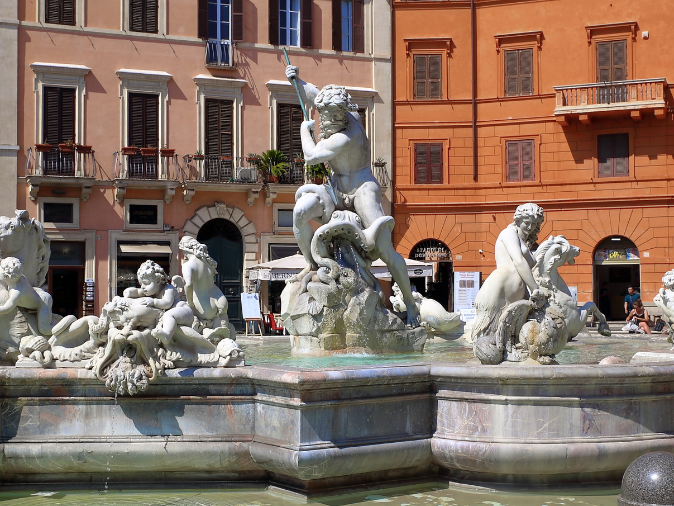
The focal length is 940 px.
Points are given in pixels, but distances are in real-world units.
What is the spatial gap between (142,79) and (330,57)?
6.11 meters

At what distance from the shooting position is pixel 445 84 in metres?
30.5

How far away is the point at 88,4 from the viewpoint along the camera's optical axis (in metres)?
27.3

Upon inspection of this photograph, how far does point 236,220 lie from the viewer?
93.4ft

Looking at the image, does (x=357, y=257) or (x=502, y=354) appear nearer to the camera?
(x=502, y=354)

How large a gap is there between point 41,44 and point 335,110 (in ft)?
69.2

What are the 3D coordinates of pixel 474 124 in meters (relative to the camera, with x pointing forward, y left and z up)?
(30.29, -4.43, 4.14)

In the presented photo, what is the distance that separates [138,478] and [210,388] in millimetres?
677

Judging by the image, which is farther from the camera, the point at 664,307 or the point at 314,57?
the point at 314,57

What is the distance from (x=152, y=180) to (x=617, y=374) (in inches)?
902

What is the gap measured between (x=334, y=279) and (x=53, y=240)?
67.3 ft

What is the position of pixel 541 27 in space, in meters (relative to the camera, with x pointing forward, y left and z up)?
(29.72, -6.47, 7.14)

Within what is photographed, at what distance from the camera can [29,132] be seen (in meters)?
26.4

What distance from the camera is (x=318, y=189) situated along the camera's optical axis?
26.3 feet

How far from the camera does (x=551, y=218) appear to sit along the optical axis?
2955 centimetres

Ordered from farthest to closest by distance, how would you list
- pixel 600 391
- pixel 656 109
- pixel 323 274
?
pixel 656 109 → pixel 323 274 → pixel 600 391

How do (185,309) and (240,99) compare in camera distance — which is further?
(240,99)

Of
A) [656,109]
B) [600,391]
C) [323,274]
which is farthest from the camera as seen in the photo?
[656,109]

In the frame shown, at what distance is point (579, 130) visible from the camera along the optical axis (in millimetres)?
29142

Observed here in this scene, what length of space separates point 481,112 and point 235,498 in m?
26.3

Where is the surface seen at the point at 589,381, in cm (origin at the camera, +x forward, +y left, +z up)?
(531, -143, -73)

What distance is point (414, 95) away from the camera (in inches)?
1206

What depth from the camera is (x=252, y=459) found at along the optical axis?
17.8ft
